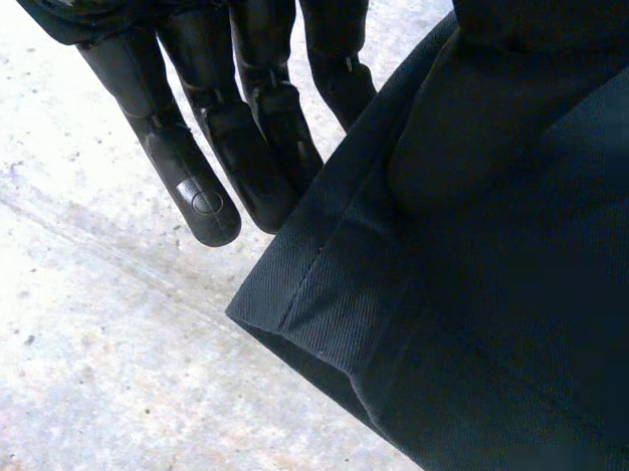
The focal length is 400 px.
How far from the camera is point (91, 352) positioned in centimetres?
47.4

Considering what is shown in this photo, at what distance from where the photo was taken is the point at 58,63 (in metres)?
0.667

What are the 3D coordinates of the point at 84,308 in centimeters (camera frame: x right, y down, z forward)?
(-29.1, 9.3, 49.6)

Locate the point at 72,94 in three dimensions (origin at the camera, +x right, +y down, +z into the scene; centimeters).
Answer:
(-39.5, -23.0, 64.3)

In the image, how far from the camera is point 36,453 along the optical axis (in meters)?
0.424

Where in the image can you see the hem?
[326, 297]

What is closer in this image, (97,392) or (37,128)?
(97,392)

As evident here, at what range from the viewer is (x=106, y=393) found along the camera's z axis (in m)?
0.456

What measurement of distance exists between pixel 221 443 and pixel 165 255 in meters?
0.249

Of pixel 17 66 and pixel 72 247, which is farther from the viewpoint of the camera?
pixel 17 66

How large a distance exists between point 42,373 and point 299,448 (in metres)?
0.314

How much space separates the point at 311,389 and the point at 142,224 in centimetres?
32.3

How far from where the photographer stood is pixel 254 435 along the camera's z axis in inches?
17.76

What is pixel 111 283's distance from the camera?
20.23 inches

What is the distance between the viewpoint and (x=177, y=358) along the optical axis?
1.578ft

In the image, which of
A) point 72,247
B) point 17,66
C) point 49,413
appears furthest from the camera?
point 17,66

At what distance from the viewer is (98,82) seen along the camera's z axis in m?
0.660

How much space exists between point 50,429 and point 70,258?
20.8cm
